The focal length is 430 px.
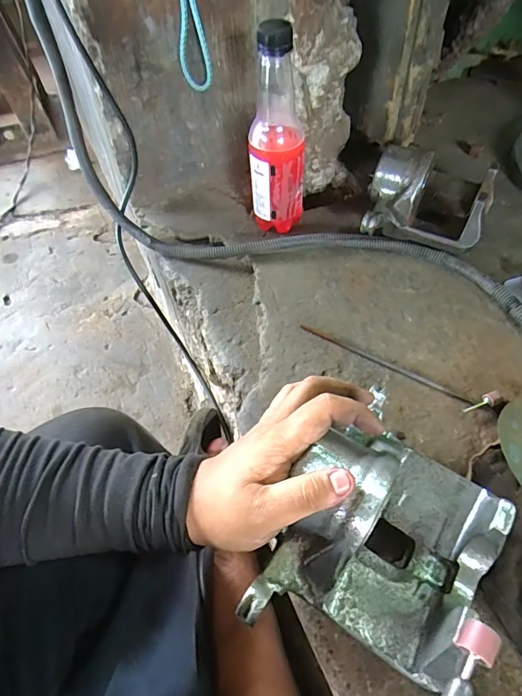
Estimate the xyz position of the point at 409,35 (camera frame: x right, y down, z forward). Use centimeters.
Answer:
(15.2, -32.0, 44.1)

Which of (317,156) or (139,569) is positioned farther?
(317,156)

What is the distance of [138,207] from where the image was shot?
0.56 meters

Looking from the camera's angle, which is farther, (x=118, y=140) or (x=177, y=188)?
(x=177, y=188)

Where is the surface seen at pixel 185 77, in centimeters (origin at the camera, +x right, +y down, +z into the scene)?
(-8.2, -29.3, 46.7)

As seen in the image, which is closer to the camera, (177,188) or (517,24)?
(177,188)

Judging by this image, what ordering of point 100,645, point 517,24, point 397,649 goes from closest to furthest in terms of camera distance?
point 397,649 < point 100,645 < point 517,24

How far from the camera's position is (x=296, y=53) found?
43.6 cm

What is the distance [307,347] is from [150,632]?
0.26 meters

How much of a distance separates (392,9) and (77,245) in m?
0.67

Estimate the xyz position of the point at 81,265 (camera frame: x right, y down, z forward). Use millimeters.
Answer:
(-343, -157, 820)

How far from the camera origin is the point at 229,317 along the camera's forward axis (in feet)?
1.47

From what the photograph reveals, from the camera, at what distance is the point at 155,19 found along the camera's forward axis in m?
0.42

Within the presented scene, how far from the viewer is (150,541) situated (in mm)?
262

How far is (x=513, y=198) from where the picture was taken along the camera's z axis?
53.6 centimetres

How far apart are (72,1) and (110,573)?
1.599 ft

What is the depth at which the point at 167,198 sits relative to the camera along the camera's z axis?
0.55 metres

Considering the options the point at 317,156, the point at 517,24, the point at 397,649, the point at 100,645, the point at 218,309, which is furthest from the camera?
the point at 517,24

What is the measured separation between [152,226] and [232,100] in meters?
0.17

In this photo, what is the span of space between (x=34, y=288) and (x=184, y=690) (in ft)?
2.31

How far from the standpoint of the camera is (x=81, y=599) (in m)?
0.30

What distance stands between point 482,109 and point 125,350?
686 mm

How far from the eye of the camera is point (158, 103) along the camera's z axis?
0.47 m
